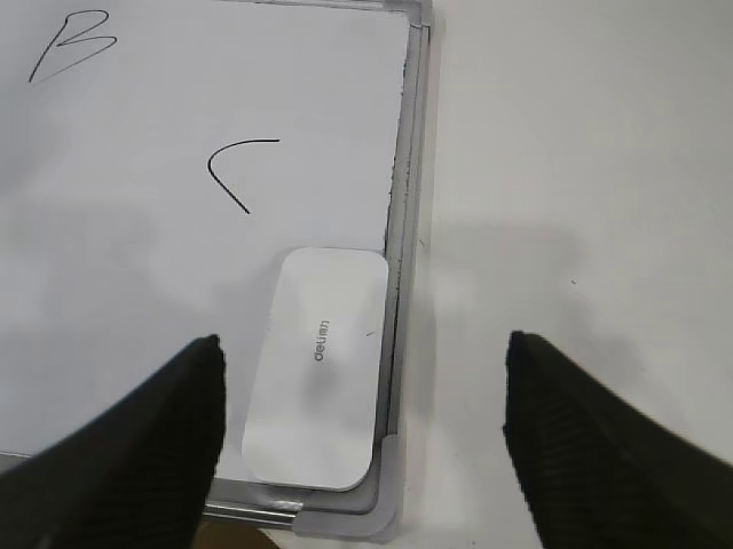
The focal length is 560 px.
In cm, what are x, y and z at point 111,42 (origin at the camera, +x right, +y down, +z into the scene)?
(-22.2, -18.2, 48.9)

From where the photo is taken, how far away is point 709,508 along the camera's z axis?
0.211 feet

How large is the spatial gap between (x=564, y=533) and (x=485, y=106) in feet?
1.289

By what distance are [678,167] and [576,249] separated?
0.113 metres

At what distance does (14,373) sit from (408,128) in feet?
0.978

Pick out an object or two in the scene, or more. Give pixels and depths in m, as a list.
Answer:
- white eraser (317,366): 0.276 m

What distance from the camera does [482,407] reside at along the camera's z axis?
1.008ft

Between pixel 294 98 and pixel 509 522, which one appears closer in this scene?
pixel 509 522

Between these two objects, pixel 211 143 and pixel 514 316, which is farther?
pixel 211 143

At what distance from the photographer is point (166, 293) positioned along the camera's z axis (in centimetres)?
34.2

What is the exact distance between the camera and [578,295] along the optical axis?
1.133 feet

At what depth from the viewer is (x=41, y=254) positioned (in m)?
0.360

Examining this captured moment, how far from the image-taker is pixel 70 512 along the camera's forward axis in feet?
0.211

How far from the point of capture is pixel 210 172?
0.401m

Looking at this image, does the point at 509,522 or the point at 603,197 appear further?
the point at 603,197

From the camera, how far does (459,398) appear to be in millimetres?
310

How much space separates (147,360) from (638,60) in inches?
17.62

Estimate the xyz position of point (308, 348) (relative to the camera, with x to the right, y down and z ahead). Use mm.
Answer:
(-30, 47, 281)
